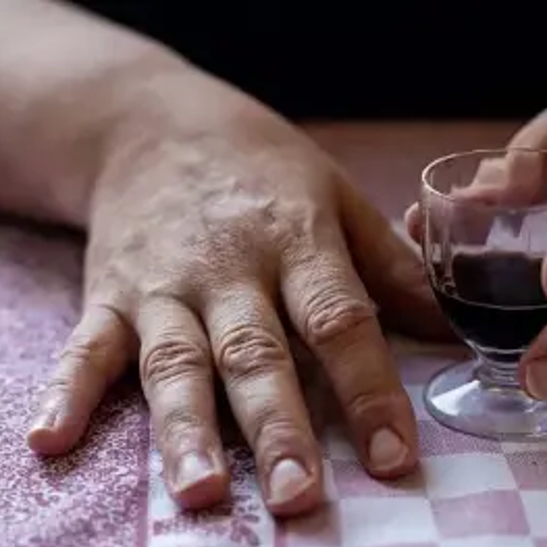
Lengthwise, the small glass cup comes in at around 88 millimeters.
